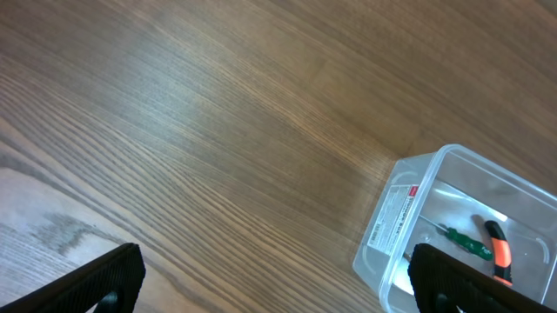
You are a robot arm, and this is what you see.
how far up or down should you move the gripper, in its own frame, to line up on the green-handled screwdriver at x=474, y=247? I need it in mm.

207 mm down

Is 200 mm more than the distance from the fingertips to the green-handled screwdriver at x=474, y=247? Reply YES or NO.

NO

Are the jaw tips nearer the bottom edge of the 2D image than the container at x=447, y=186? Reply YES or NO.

YES

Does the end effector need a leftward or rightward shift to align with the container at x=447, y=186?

right

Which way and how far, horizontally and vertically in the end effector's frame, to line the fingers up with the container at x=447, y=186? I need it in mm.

233 mm right, 134 mm down

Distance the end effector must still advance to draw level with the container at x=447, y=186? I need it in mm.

roughly 260 mm

